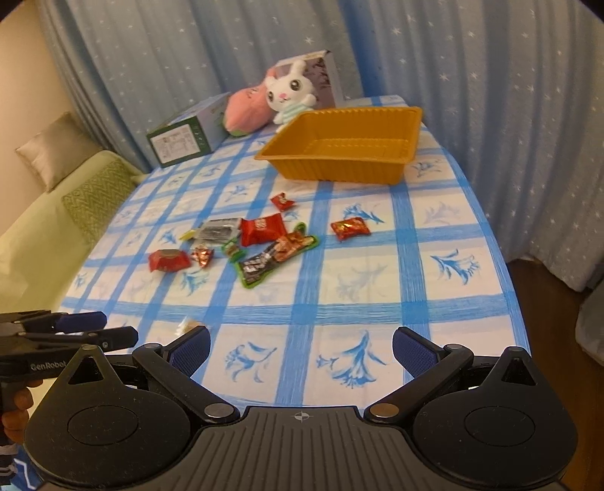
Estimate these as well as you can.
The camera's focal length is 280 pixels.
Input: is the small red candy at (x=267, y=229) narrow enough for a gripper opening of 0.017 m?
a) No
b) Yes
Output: a)
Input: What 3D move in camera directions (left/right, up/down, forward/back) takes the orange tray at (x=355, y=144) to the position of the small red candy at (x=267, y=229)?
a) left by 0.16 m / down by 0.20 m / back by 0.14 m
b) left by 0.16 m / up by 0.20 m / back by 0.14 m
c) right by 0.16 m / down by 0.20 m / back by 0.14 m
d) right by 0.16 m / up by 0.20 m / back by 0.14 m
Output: a)
